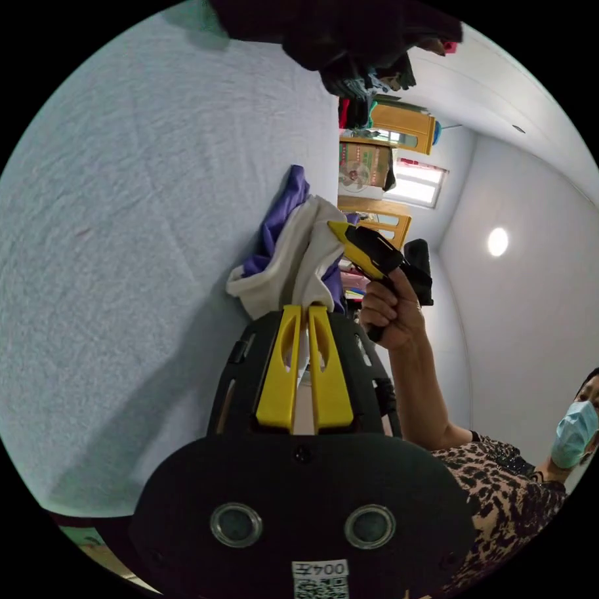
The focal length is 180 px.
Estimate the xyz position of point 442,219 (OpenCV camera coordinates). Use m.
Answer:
(3.173, -1.843, 3.178)

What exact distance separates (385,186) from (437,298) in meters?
2.391

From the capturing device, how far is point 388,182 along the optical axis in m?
2.262

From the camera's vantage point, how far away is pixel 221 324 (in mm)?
139

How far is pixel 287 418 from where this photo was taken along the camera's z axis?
0.193 ft

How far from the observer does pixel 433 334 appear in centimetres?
277.9

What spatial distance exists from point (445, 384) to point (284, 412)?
3.544m

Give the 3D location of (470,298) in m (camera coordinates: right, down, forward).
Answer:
(3.221, -0.078, 2.590)

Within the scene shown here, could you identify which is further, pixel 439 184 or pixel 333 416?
pixel 439 184

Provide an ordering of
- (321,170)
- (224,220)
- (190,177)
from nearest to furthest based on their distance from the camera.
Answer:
(190,177), (224,220), (321,170)

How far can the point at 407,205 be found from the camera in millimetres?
3329

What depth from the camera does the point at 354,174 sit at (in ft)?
7.021

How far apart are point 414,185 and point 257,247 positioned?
14.149 feet

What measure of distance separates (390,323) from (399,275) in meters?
0.065

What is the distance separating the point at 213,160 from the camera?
0.309 ft

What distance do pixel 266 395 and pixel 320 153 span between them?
543 millimetres

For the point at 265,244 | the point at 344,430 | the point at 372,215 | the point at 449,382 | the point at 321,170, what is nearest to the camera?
the point at 344,430

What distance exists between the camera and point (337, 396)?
0.066 metres

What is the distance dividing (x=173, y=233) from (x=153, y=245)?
0.014 meters

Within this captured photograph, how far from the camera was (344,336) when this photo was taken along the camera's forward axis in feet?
0.313

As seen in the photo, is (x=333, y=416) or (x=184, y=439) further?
(x=184, y=439)

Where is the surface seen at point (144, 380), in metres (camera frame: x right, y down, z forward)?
(-0.083, 0.041, 0.071)

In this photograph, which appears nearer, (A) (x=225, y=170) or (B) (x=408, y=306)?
(A) (x=225, y=170)
